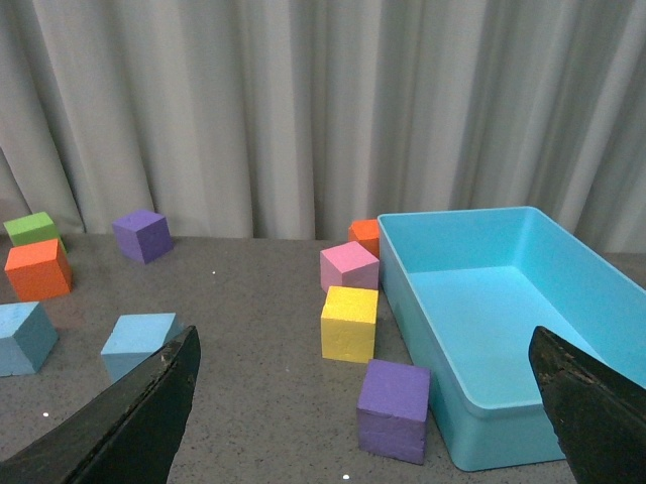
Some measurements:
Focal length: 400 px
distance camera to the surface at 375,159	66.6cm.
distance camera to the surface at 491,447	32.6cm.
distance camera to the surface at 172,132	64.3cm.
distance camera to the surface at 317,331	51.0cm.
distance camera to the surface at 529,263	59.7cm.
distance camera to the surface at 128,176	66.3cm.
